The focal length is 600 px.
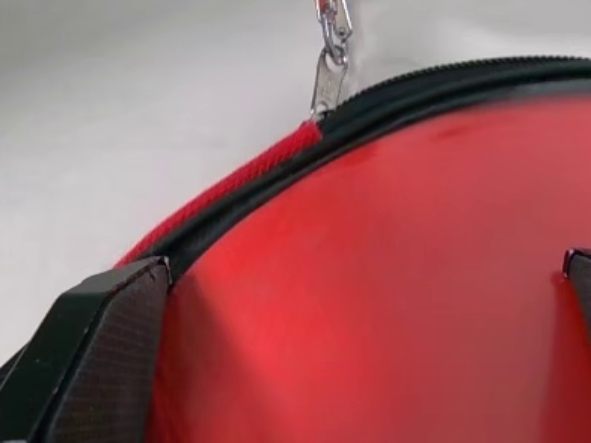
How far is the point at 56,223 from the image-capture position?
12.4cm

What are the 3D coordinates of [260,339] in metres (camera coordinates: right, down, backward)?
(-0.006, 0.019, -0.098)

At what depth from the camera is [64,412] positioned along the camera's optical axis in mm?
63

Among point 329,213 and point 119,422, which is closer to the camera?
point 119,422

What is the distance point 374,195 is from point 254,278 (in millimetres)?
27

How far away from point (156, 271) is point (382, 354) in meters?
0.039

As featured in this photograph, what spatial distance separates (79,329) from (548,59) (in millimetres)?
109

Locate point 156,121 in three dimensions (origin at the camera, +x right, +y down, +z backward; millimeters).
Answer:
(-32, -23, -138)

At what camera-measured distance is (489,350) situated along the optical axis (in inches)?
3.87

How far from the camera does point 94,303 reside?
0.247 feet

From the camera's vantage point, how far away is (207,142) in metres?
0.134

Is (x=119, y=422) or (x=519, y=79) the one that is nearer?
(x=119, y=422)

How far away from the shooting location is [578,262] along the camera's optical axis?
97 mm

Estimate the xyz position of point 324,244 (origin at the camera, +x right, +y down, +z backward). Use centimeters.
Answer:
(0.5, 0.4, -10.6)

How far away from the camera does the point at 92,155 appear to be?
0.133 m

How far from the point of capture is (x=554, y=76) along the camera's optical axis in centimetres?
12.5

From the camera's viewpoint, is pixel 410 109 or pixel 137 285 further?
pixel 410 109

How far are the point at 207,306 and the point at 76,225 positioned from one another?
0.041 m

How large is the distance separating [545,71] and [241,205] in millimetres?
70

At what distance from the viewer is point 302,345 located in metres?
0.098

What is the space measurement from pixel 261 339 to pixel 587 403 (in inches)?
2.08
